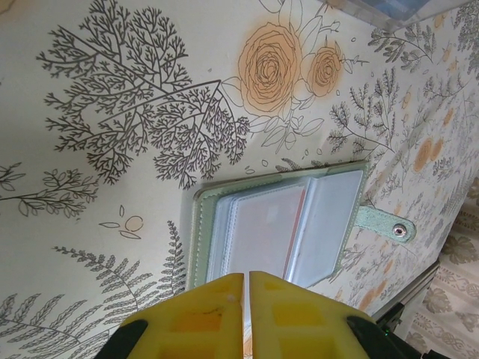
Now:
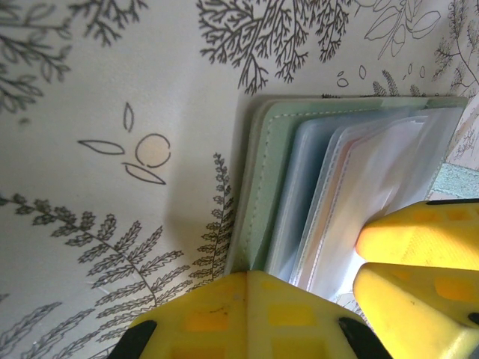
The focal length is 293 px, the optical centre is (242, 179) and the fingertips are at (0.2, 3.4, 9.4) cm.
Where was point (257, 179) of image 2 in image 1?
[198, 231]
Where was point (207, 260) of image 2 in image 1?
[168, 278]
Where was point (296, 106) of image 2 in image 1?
[217, 190]
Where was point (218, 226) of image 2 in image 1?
[173, 258]
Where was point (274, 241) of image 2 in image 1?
[211, 267]
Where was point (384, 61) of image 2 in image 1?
[281, 153]
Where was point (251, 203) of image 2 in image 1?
[195, 244]
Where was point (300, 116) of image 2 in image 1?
[220, 194]
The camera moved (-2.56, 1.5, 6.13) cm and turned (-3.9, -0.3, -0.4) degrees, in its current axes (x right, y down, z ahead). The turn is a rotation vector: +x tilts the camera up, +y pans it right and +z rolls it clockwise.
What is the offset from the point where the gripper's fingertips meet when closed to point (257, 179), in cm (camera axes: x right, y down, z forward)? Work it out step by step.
In image 1: (198, 231)
Lens distortion: small
Corrected for the turn = (198, 231) rotated by (3.9, 0.3, 0.4) degrees = (200, 210)
Parallax in x = 200 - 257 = -57 px
Pixels from centre = 200 - 242 = -42 px
Depth = (focal length * move right - pixels from centre * move ahead) / parallax = (293 * (-2.56) - (-42) * 6.13) / (-57) = (-750.08 - (-257.46)) / (-57) = -492.62 / (-57) = 8.6 cm
Right of the camera = (x - centre x) * depth / focal length = (257 - 242) * 8.6 / 293 = 0.4 cm
Down from the camera = (y - centre y) * depth / focal length = (179 - 179) * 8.6 / 293 = 0.0 cm
From the fingertips = (right, down, depth) - fingertips = (0.4, 0.0, 8.6) - (0.2, 3.4, 9.4) = (0.2, -3.4, -0.8) cm
Would closing now pinch that exact spot? no
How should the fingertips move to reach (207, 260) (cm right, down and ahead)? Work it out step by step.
In image 1: (168, 278)
Lens distortion: small
Corrected for the turn = (168, 278) rotated by (3.9, 0.3, 0.4) degrees = (170, 256)
Parallax in x = 170 - 207 = -37 px
Pixels from centre = 170 - 242 = -72 px
Depth = (focal length * move right - pixels from centre * move ahead) / parallax = (293 * (-2.56) - (-72) * 6.13) / (-37) = (-750.08 - (-441.36)) / (-37) = -308.72 / (-37) = 8.3 cm
Right of the camera = (x - centre x) * depth / focal length = (207 - 242) * 8.3 / 293 = -1.0 cm
Down from the camera = (y - centre y) * depth / focal length = (260 - 179) * 8.3 / 293 = 2.3 cm
From the fingertips = (right, down, depth) - fingertips = (-1.0, 2.3, 8.3) - (0.2, 3.4, 9.4) = (-1.2, -1.1, -1.1) cm
Would closing now pinch that exact spot? maybe
